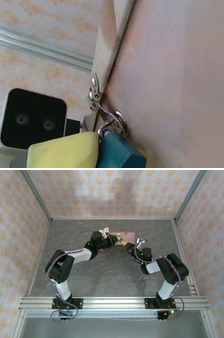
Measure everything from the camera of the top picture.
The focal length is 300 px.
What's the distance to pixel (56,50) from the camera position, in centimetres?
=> Pixel (56,50) sits about 85.9 cm away.
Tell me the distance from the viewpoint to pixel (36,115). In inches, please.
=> The camera is 8.3 in from pixel (36,115).
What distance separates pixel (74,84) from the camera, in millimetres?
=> The camera is 851 mm from pixel (74,84).
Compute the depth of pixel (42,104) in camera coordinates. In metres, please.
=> 0.216 m.
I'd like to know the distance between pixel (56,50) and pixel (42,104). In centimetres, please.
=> That's roughly 65.9 cm.
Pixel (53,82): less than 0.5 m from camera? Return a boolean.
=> false
